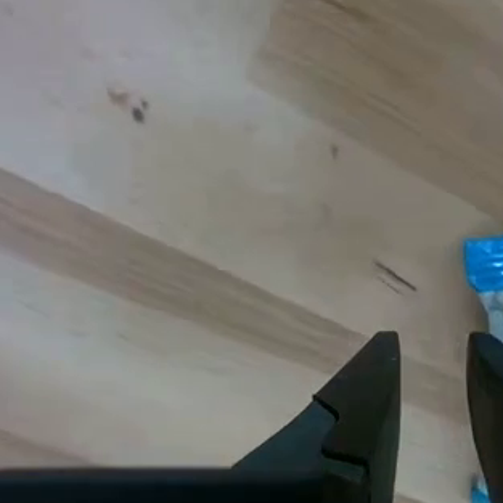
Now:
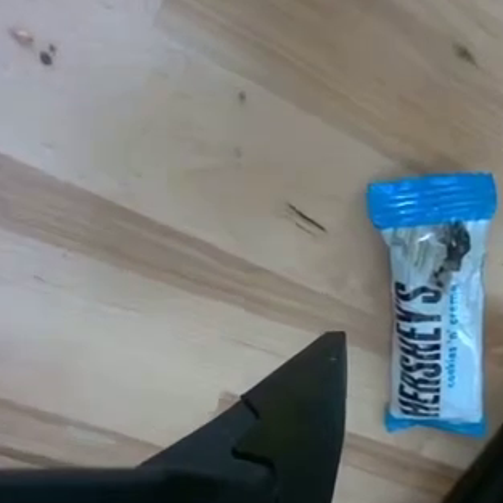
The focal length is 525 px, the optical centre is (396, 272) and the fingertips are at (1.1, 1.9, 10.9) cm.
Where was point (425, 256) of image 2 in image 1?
out of view
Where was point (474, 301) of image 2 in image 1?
out of view
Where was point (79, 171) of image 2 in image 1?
[162, 226]
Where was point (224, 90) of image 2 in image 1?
[315, 144]
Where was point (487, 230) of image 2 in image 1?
out of view
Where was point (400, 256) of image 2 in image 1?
[501, 321]
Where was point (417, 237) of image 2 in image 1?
out of view
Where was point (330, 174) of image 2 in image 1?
[424, 231]
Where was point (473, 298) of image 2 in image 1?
out of view
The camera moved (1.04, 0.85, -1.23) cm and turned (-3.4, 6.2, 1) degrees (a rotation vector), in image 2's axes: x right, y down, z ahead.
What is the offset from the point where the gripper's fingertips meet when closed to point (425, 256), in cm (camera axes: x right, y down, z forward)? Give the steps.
Same point in image 1: out of view, so can't triangulate
Depth ~ 13.9 cm
Right of the camera = (x - centre x) * depth / focal length = (425 - 396) * 13.9 / 525 = 0.8 cm
Down from the camera = (y - centre y) * depth / focal length = (256 - 272) * 13.9 / 525 = -0.4 cm
Offset = (right, down, depth) - fingertips = (0.8, -0.4, 13.9) - (1.1, 1.9, 10.9) = (-0.3, -2.3, 3.0) cm
Between the fingers? no
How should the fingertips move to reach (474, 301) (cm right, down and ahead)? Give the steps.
Same point in image 1: out of view, so can't triangulate
Depth ~ 15.0 cm
Right of the camera = (x - centre x) * depth / focal length = (474 - 396) * 15.0 / 525 = 2.2 cm
Down from the camera = (y - centre y) * depth / focal length = (301 - 272) * 15.0 / 525 = 0.8 cm
Offset = (right, down, depth) - fingertips = (2.2, 0.8, 15.0) - (1.1, 1.9, 10.9) = (1.1, -1.1, 4.1) cm
Between the fingers? no
